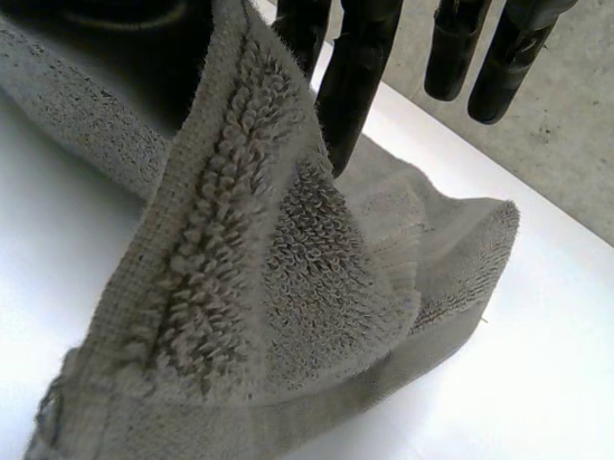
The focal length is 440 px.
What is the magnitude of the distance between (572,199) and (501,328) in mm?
405

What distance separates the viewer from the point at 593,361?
0.330 m

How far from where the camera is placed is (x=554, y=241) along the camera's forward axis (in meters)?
0.501

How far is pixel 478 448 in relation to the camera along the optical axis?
0.724ft

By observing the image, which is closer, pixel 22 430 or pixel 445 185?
pixel 22 430

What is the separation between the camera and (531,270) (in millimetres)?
411

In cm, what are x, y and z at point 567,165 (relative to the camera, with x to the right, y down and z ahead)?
(36.8, -9.1, 61.0)

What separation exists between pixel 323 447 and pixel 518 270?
0.286 metres

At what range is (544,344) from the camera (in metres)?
0.319

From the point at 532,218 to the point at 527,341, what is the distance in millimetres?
268

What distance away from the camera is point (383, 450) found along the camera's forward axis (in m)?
0.197

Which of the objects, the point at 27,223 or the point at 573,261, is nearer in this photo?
the point at 27,223

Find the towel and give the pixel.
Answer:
(239, 284)

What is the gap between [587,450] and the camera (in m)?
0.251

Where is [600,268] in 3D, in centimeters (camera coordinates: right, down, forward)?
(33.7, 4.4, 50.0)

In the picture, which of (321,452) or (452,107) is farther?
(452,107)

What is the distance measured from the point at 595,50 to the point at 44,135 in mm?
640

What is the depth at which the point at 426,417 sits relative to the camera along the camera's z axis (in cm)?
22.1
